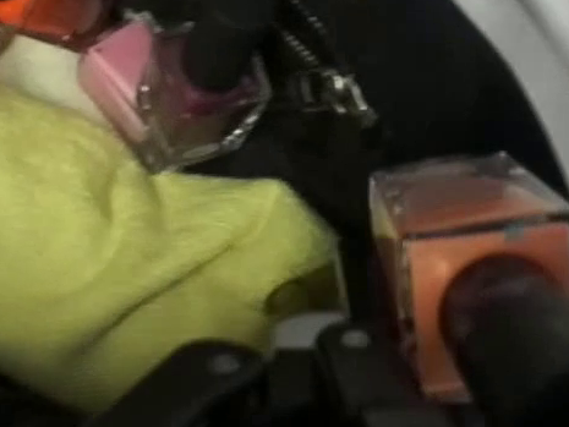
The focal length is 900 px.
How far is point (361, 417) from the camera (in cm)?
10.1
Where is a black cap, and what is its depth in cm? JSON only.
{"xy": [231, 27], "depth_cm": 23.6}
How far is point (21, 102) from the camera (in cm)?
28.2
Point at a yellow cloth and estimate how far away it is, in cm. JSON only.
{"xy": [63, 259], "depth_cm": 27.0}
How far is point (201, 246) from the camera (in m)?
0.273
